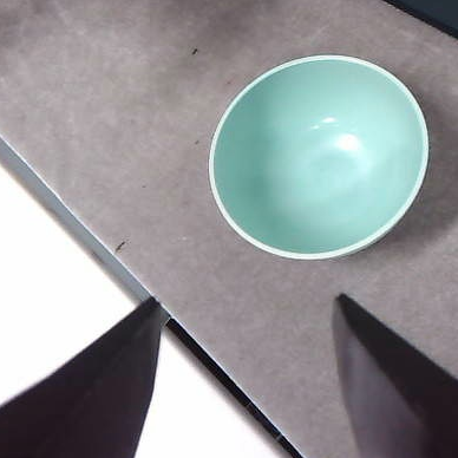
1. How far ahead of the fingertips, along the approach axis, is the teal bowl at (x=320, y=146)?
8.7 inches.
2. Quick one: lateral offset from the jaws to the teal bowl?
Right 1.9 inches.
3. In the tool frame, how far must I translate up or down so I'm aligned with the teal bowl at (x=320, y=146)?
Down 1.1 inches.
